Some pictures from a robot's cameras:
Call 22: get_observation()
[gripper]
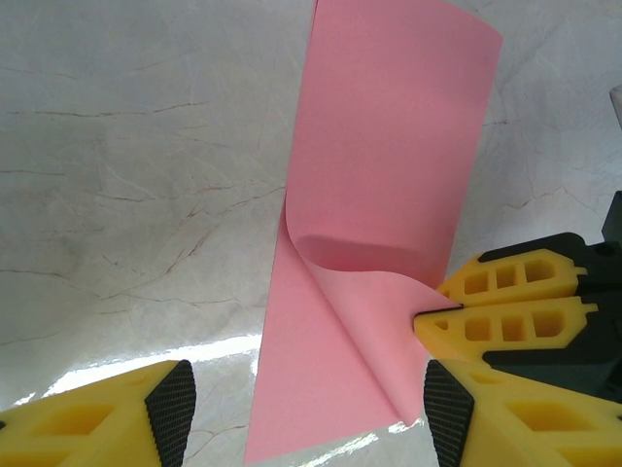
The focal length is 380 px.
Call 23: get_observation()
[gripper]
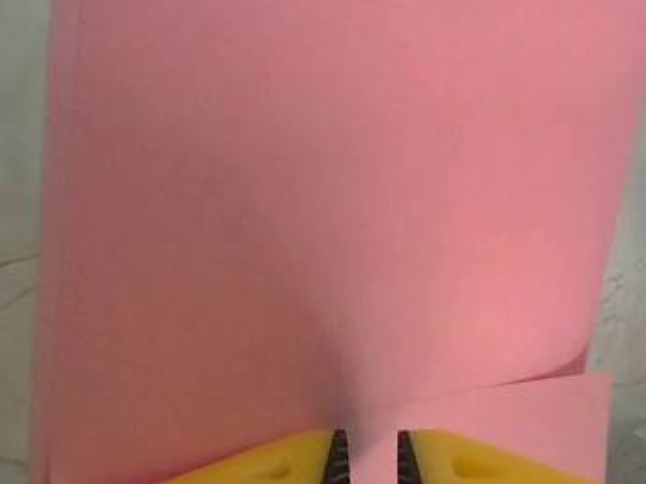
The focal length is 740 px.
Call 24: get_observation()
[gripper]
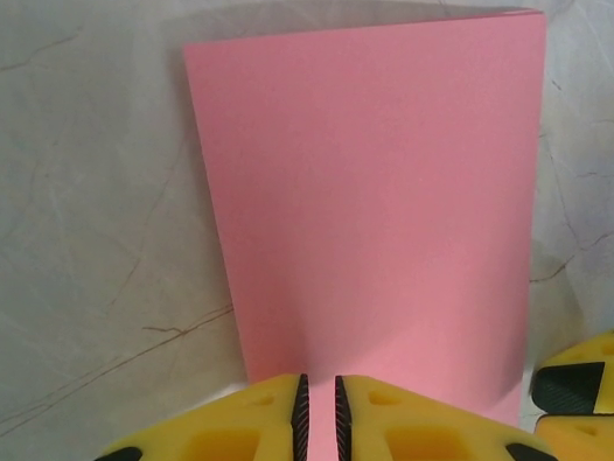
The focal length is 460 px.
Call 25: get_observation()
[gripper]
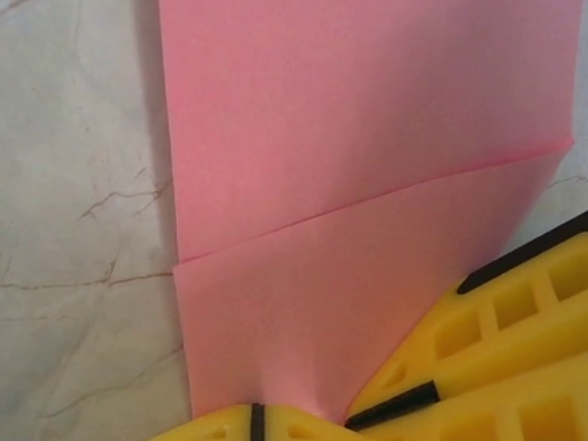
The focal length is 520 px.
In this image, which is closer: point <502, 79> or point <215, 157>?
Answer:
point <215, 157>
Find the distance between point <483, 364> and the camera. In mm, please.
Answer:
approx. 89mm
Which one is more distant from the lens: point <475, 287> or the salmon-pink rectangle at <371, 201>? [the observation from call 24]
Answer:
point <475, 287>
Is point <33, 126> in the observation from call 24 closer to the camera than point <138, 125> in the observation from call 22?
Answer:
yes
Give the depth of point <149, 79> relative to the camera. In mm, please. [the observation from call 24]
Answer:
approx. 75mm
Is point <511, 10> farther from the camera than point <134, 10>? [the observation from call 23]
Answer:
yes
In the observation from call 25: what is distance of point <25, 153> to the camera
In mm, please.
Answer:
approx. 61mm
